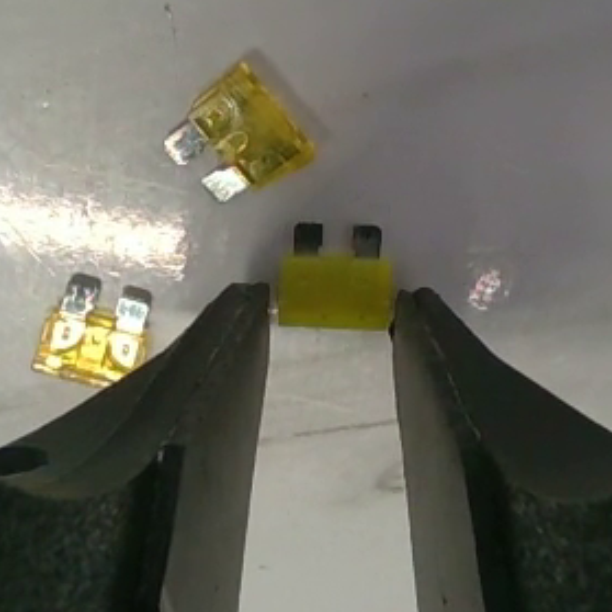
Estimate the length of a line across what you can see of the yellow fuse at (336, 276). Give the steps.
Physical span ≈ 1.9 cm
Edges: (281, 273), (390, 279)
Span in the image = √((390 − 281)² + (279 − 273)²) = 109 px
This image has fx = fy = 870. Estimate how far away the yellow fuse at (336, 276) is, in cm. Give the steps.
Distance from the camera = focal length × physical span ÷ span in the image = 870 × 1.9 ÷ 109 = 15.2 cm
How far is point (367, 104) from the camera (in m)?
0.137
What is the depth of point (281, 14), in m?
0.131
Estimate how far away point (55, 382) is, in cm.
15.9
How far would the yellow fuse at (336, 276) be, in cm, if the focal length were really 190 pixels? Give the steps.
Distance from the camera = focal length × physical span ÷ span in the image = 190 × 1.9 ÷ 109 = 3.3 cm
